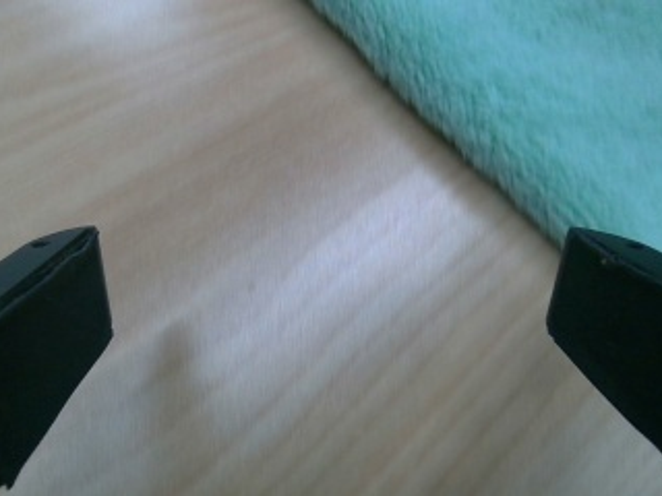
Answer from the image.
Which is closer to the camera if you compare the spot at pixel (x=425, y=261) and the spot at pixel (x=578, y=83)? Answer in a sentence.
Of the spot at pixel (x=425, y=261) and the spot at pixel (x=578, y=83), the one in front from the camera's view is the spot at pixel (x=425, y=261).
How far off is the spot at pixel (x=456, y=302) from the spot at pixel (x=181, y=455) in inches? Round it. Answer in a sentence.
In the real scene, the spot at pixel (x=181, y=455) and the spot at pixel (x=456, y=302) are separated by 3 in, point to point.
Which of these is closer to the viewer: the spot at pixel (x=456, y=302) or the spot at pixel (x=181, y=455)? Answer in a sentence.
Between the spot at pixel (x=456, y=302) and the spot at pixel (x=181, y=455), the one that comes first in depth is the spot at pixel (x=181, y=455).
Is the spot at pixel (x=251, y=83) nearer the camera than the spot at pixel (x=174, y=209), or is it the reverse? Answer in a sentence.
Comparing the spot at pixel (x=251, y=83) with the spot at pixel (x=174, y=209), the nearer to the camera is the spot at pixel (x=174, y=209).
Depth estimate for the spot at pixel (x=650, y=176), please. Report lengths in inches. Round it. Answer in a sentence.
Seen from the camera, the spot at pixel (x=650, y=176) lies at a depth of 6 in.
I need the actual distance from the spot at pixel (x=425, y=261) to the spot at pixel (x=174, y=209), not the on-screen one. Report lengths in inches. Round it. Answer in a sentence.
As the crow flies, the spot at pixel (x=425, y=261) to the spot at pixel (x=174, y=209) is 3 in.
